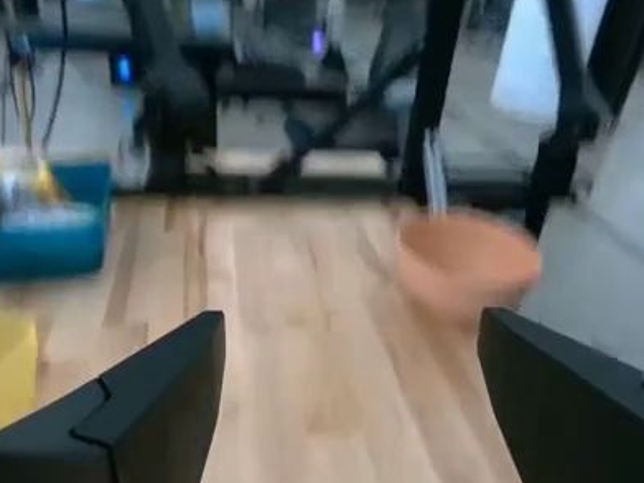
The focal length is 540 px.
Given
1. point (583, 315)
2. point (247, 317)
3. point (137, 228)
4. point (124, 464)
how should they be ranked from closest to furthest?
point (124, 464), point (247, 317), point (137, 228), point (583, 315)

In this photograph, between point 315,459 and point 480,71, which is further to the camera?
point 480,71

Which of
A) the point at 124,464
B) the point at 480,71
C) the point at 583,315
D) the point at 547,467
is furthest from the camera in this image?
the point at 480,71

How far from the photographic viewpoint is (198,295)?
55.7 centimetres

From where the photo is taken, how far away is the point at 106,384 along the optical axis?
7.1 centimetres

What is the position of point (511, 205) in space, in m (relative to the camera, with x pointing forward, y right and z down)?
(0.867, 0.304, -0.058)

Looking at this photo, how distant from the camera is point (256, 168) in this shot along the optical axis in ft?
2.668

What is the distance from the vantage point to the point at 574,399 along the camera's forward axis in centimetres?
7.6

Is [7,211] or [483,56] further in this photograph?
[483,56]

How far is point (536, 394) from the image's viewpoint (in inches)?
3.41

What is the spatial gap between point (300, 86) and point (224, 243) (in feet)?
2.141

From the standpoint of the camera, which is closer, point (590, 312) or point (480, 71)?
point (590, 312)

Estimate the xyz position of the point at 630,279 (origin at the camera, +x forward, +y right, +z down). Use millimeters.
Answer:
(2292, 1305, 161)

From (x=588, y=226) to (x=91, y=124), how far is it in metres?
2.480

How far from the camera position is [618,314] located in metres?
2.048

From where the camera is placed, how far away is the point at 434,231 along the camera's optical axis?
0.612 m

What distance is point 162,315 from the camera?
1.718ft

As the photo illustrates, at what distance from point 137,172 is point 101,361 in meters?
0.364

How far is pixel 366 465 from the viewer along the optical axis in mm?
395

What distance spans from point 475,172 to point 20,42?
980mm

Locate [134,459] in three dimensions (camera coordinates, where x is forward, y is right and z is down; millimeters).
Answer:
(63, -23, 26)

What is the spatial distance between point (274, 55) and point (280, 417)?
3.299ft

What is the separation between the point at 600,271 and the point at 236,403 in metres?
2.279
